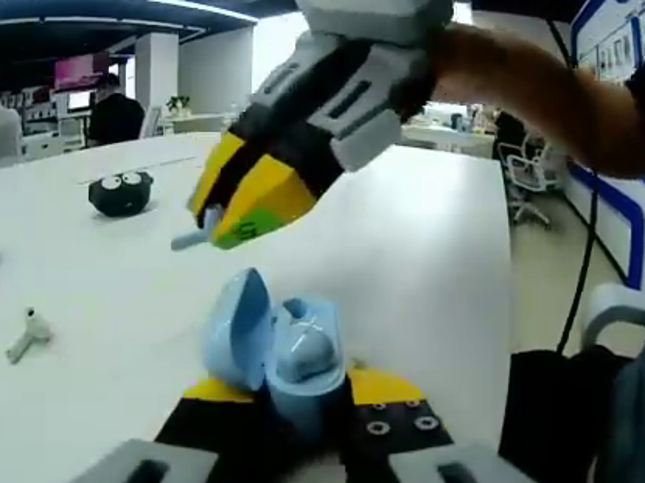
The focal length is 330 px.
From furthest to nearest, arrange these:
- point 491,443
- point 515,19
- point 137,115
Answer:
point 515,19 > point 137,115 > point 491,443

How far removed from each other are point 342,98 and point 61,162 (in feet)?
2.771

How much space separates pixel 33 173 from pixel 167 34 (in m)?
6.624

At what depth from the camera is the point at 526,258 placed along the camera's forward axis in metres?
1.906

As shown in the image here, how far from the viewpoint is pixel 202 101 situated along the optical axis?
5.872 m

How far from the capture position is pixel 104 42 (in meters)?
4.691

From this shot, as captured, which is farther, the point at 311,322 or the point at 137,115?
the point at 137,115

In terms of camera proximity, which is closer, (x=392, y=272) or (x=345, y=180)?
(x=392, y=272)

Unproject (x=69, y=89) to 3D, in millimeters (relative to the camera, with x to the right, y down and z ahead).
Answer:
(-2380, -1382, 2146)

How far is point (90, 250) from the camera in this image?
215mm

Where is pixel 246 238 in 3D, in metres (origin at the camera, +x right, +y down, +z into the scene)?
(-0.033, -0.001, 0.142)

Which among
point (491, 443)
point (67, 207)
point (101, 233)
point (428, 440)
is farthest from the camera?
point (67, 207)

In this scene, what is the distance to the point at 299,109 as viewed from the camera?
0.164 metres

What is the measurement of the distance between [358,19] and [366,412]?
159mm

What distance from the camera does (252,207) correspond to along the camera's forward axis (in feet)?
0.427

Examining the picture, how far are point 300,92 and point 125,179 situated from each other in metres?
0.237

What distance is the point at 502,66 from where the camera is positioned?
169 millimetres

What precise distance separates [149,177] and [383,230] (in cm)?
25.2

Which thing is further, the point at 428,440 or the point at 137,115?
the point at 137,115

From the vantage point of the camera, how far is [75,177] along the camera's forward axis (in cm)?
45.7

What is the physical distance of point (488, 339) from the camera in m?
0.149

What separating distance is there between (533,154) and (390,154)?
266.0 cm

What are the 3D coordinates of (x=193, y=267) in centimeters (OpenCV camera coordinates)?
(-8.6, 1.9, 20.7)
